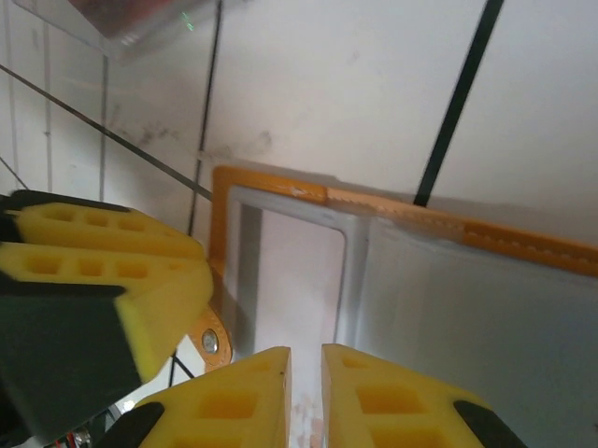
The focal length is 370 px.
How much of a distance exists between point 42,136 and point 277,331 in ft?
0.929

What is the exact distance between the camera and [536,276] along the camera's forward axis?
0.259 ft

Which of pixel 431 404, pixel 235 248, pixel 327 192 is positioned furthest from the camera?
pixel 235 248

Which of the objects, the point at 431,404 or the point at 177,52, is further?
the point at 177,52

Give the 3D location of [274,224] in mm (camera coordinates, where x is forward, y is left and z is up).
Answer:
(127, 8, 1)

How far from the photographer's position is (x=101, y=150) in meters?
0.228

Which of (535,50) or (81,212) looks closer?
(535,50)

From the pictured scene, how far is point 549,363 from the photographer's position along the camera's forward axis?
7.8 cm

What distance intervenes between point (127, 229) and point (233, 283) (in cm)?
4.6

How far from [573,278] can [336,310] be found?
2.30 inches

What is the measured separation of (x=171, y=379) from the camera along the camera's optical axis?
0.686 ft

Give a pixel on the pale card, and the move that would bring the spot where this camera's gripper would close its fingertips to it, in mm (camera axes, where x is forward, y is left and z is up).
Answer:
[295, 271], offset (27, 3, 20)

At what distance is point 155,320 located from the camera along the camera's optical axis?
112mm

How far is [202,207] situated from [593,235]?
138 mm

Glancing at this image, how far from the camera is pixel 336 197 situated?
116mm

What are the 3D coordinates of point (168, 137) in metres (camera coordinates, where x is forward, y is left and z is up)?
(0.175, 0.062, 0.043)

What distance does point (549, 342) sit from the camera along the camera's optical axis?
7.7cm

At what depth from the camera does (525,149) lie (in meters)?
0.082
